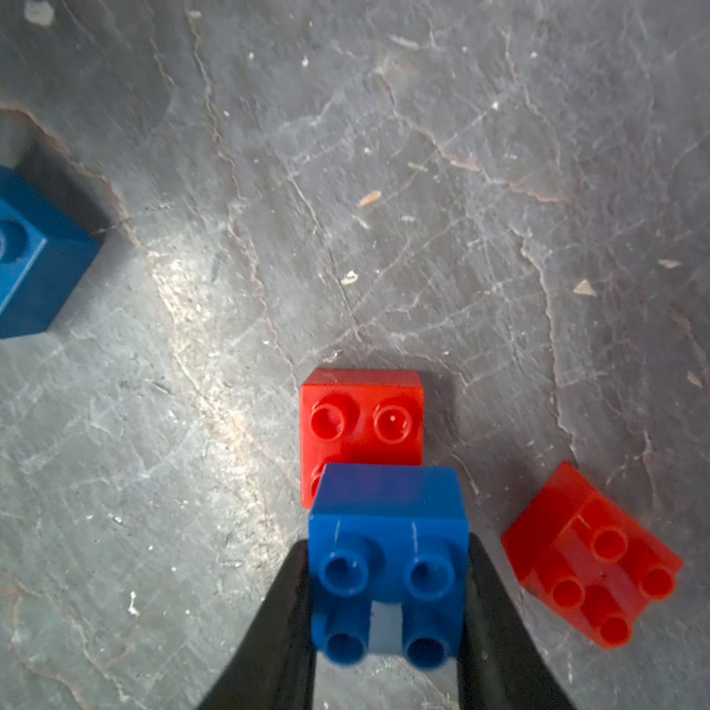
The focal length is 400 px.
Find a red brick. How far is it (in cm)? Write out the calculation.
Position in the image: (362, 421)
Edge pixels: (301, 439), (423, 439)
Size in pixels = 423 - 301 = 122 px
Actual size ≈ 3.1 cm
Depth = focal length · actual size / size in pixels = 400 · 3.1 / 122 = 10.2 cm
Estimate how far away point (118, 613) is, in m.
0.131
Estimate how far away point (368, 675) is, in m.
0.132
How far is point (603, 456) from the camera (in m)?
0.121
